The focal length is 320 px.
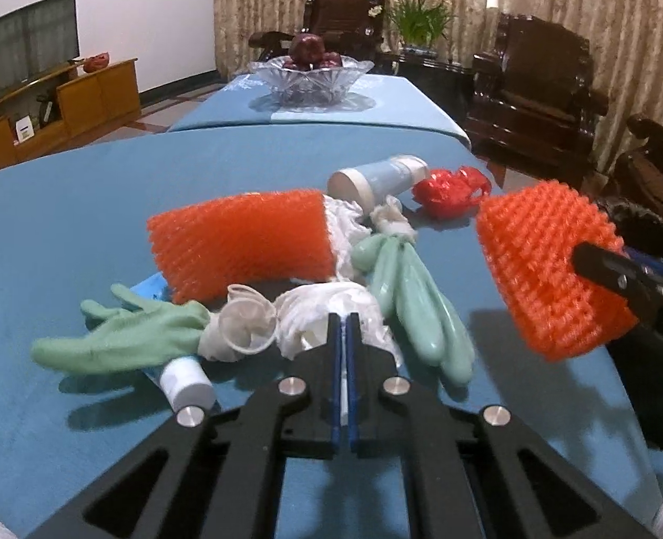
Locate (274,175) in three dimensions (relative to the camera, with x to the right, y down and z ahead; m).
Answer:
(-0.070, -0.112, 0.374)

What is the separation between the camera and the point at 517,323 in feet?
0.51

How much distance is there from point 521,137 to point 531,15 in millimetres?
1126

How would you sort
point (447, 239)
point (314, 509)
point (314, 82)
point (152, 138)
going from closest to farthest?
1. point (314, 509)
2. point (447, 239)
3. point (152, 138)
4. point (314, 82)

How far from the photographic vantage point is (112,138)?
6.605 ft

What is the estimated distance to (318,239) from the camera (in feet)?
0.68

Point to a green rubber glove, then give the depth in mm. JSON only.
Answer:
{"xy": [125, 337], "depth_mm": 158}

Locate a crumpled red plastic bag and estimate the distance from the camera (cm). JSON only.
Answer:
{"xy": [451, 190], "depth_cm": 29.3}

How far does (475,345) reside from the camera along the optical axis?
0.670ft

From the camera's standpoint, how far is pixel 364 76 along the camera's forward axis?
89.8 cm

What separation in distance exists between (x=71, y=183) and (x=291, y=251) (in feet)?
1.48

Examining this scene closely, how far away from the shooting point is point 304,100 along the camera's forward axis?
592 millimetres

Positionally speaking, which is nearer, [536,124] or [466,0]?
[536,124]

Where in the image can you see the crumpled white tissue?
[319,306]

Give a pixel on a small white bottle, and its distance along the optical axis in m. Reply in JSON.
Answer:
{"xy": [188, 382], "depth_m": 0.153}

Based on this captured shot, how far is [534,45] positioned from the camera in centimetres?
151.5

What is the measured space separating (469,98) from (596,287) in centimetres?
195.7

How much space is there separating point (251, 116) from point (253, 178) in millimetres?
256

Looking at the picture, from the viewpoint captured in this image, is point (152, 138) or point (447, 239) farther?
point (152, 138)

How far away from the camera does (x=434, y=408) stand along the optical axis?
73 millimetres

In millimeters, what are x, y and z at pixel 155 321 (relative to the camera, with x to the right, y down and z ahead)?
(-102, 32, 167)

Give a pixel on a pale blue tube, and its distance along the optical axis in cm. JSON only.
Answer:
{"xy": [377, 179], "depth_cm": 27.2}
